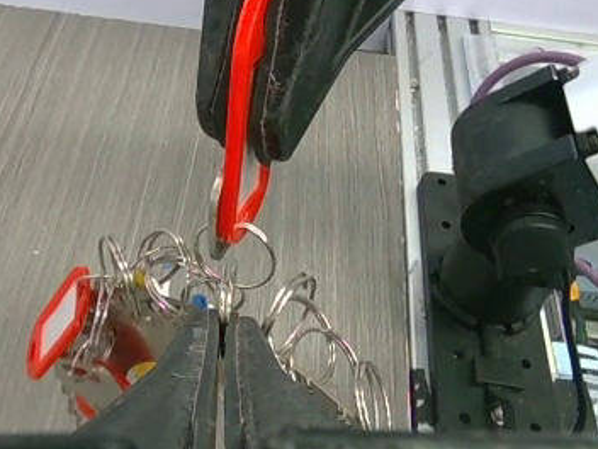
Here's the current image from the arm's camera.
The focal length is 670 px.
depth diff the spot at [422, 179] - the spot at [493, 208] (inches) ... 6
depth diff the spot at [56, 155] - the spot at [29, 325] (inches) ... 3
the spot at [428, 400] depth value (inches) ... 15
